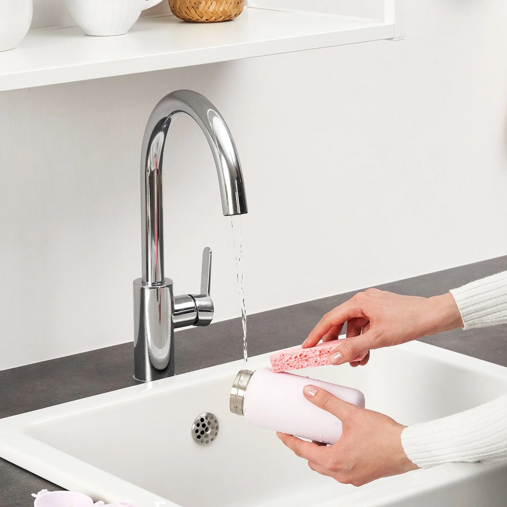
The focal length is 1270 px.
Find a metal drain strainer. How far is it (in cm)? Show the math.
Pixel: (205, 429)
Edge pixels: (201, 444), (209, 412)
Span in pixels = √((209 - 201)² + (444 - 412)²) = 33 px
True span ≈ 4.4 cm
Depth = focal length · true span / span in pixels = 1270 · 4.4 / 33 = 169.3 cm
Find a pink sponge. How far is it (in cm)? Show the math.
Pixel: (306, 356)
Edge pixels: (271, 362), (365, 352)
Span in pixels = √((365 - 271)² + (362 - 352)²) = 95 px
True span ≈ 11.1 cm
Depth = focal length · true span / span in pixels = 1270 · 11.1 / 95 = 148.4 cm
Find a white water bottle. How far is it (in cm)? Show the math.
Pixel: (288, 403)
Edge pixels: (231, 390), (363, 407)
Span in pixels = √((363 - 231)² + (407 - 390)²) = 133 px
True span ≈ 15.2 cm
Depth = focal length · true span / span in pixels = 1270 · 15.2 / 133 = 145.1 cm
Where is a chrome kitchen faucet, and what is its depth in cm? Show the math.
Pixel: (154, 280)
Edge pixels: (152, 380), (199, 94)
Span in pixels = √((199 - 152)² + (380 - 94)²) = 290 px
True span ≈ 37.5 cm
Depth = focal length · true span / span in pixels = 1270 · 37.5 / 290 = 164.2 cm
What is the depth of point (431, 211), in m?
2.14
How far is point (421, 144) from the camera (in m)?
2.10
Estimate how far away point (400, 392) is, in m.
1.76
